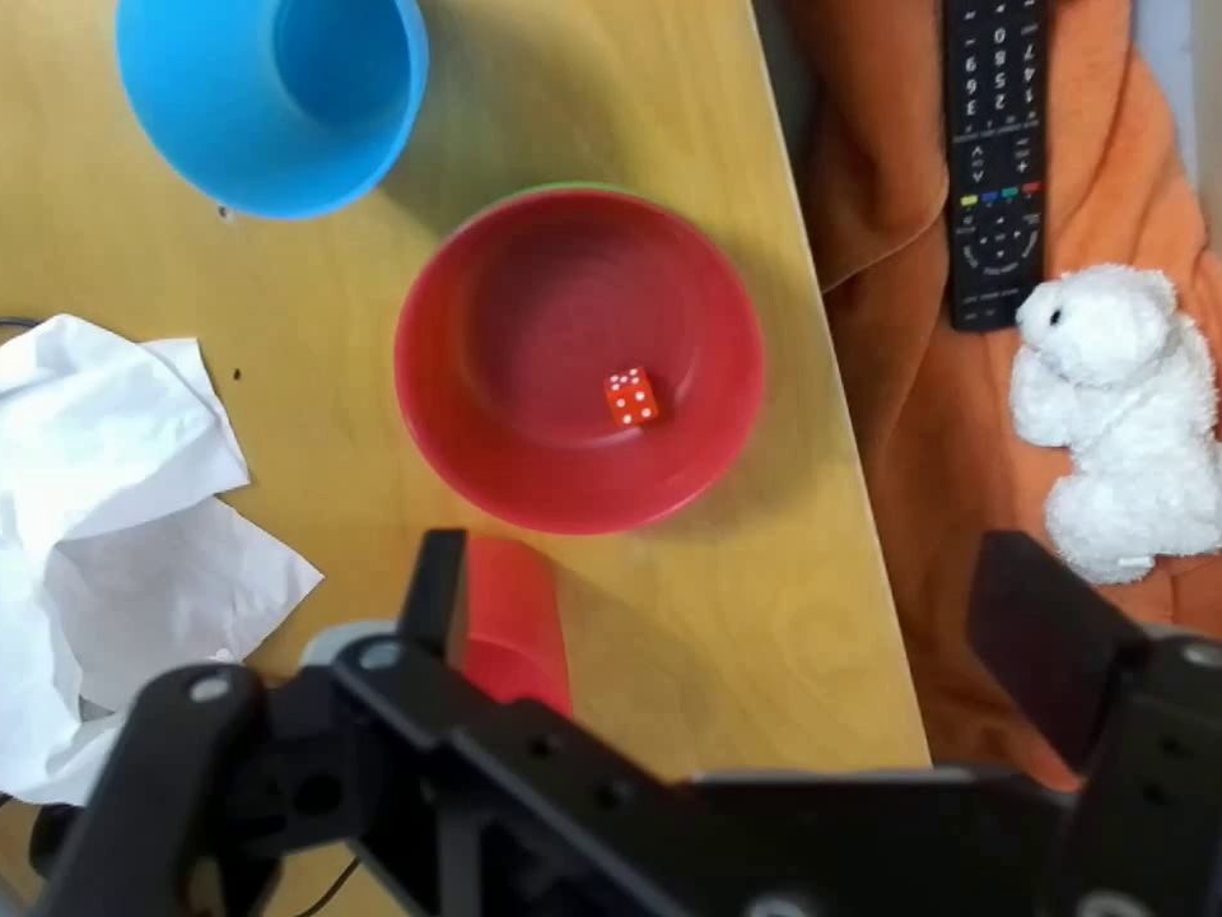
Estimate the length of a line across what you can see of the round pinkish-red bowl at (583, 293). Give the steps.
Physical span ≈ 12.0 cm
Opposite edges: (395, 360), (763, 360)
Span in pixels = 763 − 395 = 368 px
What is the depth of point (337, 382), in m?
0.37
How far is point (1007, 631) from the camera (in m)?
0.15
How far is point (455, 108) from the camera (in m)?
0.32
